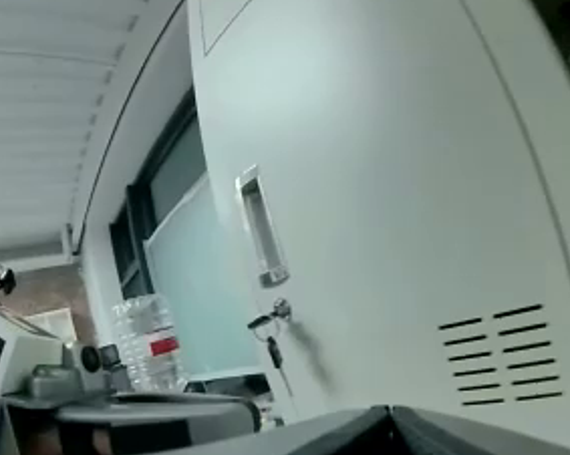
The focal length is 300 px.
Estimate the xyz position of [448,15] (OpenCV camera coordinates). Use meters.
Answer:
(0.088, -0.134, 0.148)

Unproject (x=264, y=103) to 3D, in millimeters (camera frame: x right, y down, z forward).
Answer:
(-22, -111, 277)

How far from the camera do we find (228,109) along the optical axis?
12.67 inches

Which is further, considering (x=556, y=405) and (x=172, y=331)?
(x=172, y=331)

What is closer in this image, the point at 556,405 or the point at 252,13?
the point at 556,405

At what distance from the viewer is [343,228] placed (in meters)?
0.216

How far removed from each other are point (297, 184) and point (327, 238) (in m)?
0.053

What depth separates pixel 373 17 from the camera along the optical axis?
18.8 cm

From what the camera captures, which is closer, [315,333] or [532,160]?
[532,160]

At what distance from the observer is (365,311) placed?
205 millimetres

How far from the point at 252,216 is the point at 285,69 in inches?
5.28

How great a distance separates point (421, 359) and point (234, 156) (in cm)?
25.3

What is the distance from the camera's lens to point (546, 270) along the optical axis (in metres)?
0.115

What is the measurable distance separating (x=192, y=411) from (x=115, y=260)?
3.972 meters

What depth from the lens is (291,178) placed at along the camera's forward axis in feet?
0.832

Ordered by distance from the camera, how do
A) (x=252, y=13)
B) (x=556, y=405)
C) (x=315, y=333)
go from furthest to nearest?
(x=252, y=13)
(x=315, y=333)
(x=556, y=405)

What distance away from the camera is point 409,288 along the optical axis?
7.01 inches

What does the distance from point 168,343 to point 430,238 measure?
51.70 inches

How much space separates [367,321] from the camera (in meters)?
0.205

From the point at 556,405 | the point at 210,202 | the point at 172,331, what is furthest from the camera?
the point at 210,202

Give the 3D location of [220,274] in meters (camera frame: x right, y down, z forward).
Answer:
(-0.390, 0.277, 1.876)

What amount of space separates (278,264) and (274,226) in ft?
0.110

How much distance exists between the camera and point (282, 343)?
27.9cm
